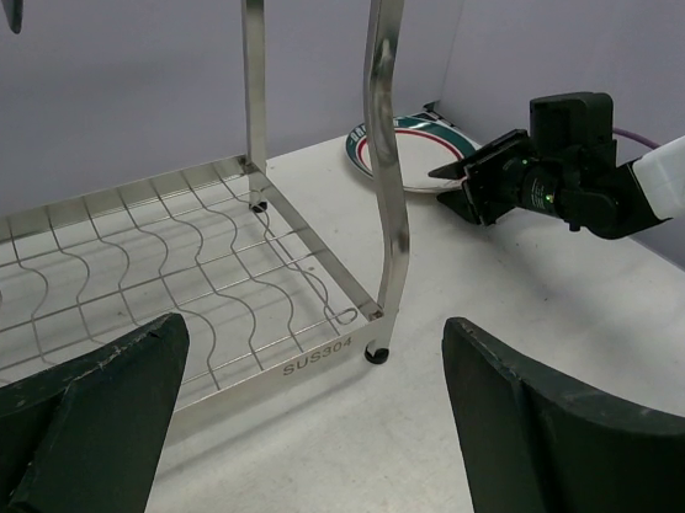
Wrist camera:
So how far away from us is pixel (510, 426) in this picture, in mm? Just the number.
91

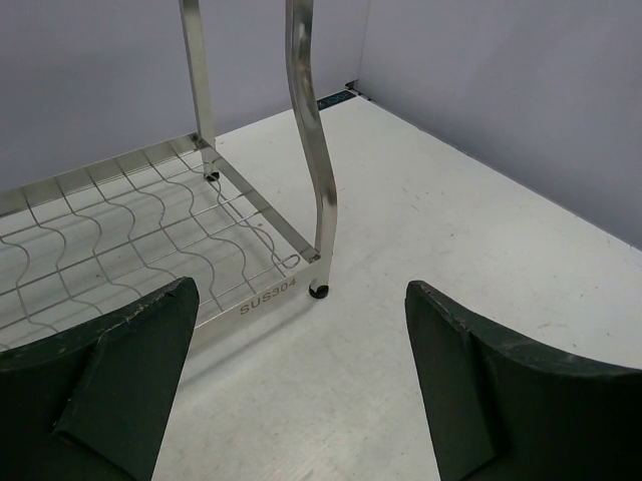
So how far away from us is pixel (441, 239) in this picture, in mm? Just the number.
546

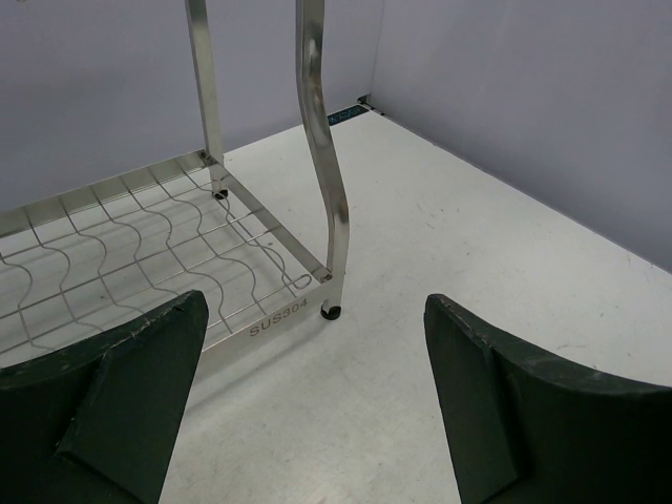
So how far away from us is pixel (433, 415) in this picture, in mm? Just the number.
403

